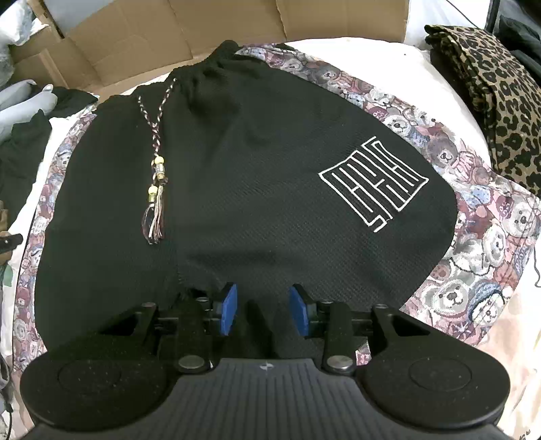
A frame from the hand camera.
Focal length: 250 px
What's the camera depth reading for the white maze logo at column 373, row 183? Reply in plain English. Around 8.2 inches.
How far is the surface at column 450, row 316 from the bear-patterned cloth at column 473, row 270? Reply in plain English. The distance is about 1.8 inches.
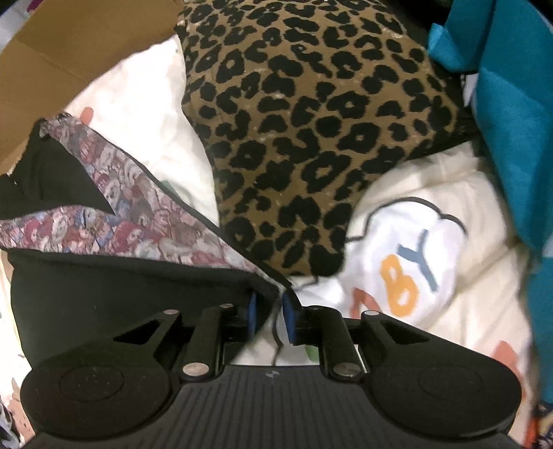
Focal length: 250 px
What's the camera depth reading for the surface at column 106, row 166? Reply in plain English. Around 9.5 inches.
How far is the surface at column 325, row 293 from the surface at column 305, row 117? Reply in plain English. The distance is about 4.8 inches.
